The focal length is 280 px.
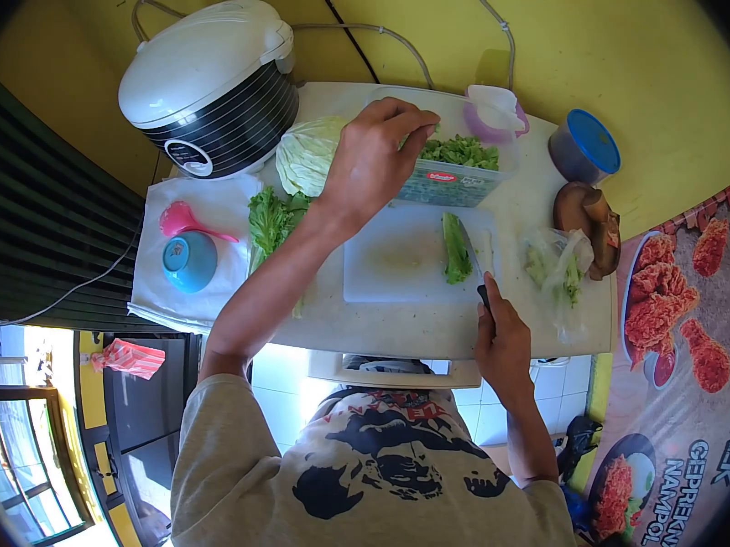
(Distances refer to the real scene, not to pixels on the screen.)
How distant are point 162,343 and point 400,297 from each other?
166.5 cm

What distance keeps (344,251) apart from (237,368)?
0.712ft

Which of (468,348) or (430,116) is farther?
(468,348)

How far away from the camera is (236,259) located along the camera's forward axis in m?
0.41

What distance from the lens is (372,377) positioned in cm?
41.2

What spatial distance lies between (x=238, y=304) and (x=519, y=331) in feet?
1.07

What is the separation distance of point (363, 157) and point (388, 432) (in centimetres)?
28.0

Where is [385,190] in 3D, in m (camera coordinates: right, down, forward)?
(0.018, -0.072, 0.235)

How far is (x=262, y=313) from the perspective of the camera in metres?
0.27

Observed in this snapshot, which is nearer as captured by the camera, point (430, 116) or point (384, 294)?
point (430, 116)

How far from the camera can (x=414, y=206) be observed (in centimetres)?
41.5

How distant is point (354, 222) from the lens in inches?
9.78

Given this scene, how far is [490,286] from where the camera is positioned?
1.091 feet

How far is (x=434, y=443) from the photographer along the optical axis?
0.836 feet

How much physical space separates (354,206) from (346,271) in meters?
0.17

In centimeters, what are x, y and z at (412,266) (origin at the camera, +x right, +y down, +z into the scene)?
(6.8, -1.0, 40.0)

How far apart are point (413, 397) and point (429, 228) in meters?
0.25

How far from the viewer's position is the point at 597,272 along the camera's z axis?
39.5 cm

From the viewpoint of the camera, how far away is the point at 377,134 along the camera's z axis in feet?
0.66

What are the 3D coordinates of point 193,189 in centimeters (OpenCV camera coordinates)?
(-31.5, -15.4, 42.8)
